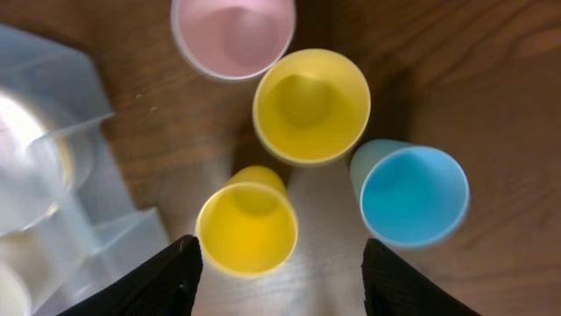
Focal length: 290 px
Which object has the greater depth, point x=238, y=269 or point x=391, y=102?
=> point x=391, y=102
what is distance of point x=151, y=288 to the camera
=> 64 mm
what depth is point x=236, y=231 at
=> 261 mm
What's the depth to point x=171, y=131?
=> 279 mm
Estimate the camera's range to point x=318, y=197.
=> 292 mm
